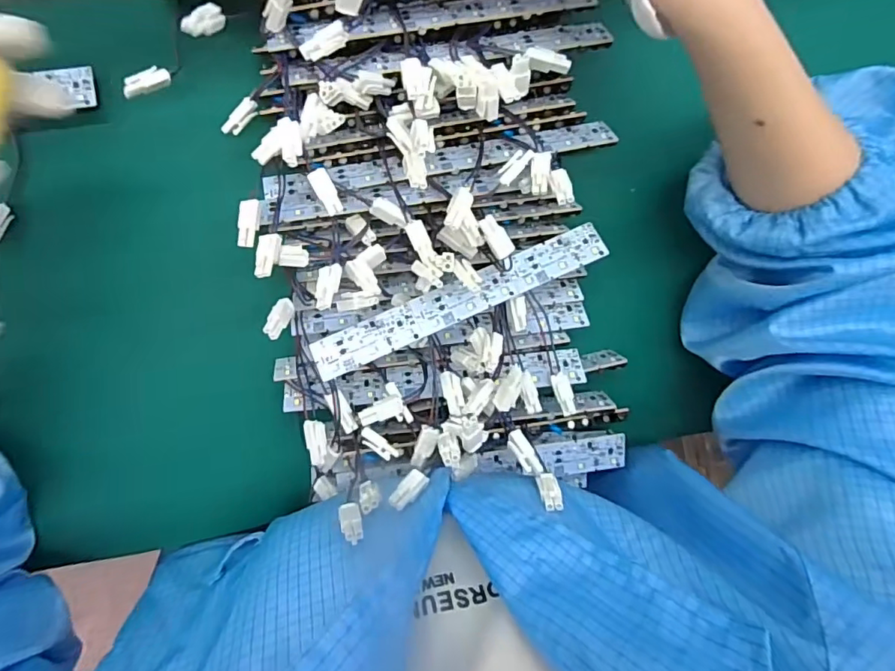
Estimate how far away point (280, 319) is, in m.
0.29
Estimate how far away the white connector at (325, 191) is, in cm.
28.1
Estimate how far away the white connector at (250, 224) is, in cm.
29.1
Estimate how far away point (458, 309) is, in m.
0.32
